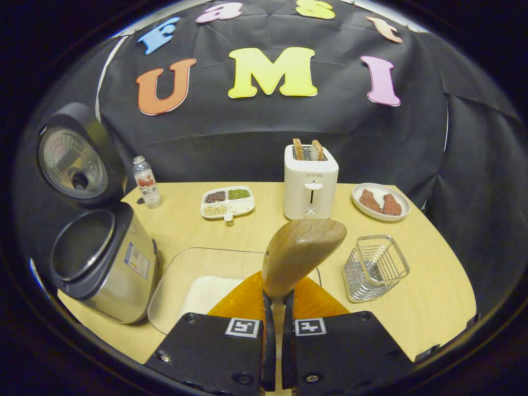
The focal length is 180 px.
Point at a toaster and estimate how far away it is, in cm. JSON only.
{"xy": [309, 175], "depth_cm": 37.4}
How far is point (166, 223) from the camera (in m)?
0.452
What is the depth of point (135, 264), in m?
0.218
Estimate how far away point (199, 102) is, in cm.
58.2
